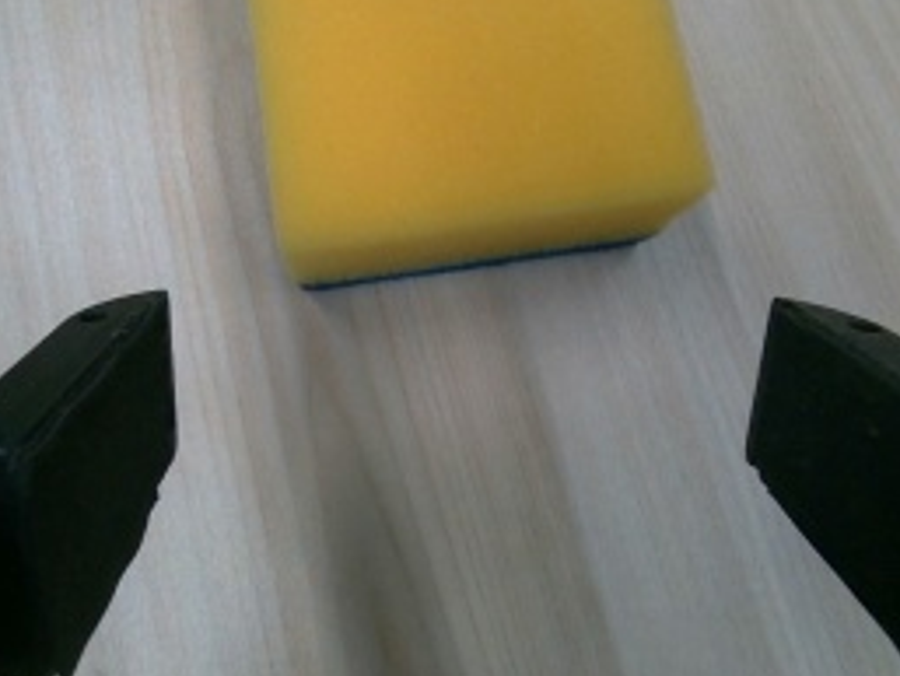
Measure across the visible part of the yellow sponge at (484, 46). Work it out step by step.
Real size ≈ 6.7 cm
Edges: (261, 73), (671, 24)
Apparent size = √((671 - 261)² + (73 - 24)²) = 413 px
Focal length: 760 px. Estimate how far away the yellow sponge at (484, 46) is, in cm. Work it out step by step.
Distance from the camera = focal length · real size / apparent size = 760 · 6.7 / 413 = 12.3 cm
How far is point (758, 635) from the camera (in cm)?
13.9
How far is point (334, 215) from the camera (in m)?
0.117
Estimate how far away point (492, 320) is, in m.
0.149
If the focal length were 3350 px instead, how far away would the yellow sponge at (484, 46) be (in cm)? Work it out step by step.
Distance from the camera = focal length · real size / apparent size = 3350 · 6.7 / 413 = 54.3 cm
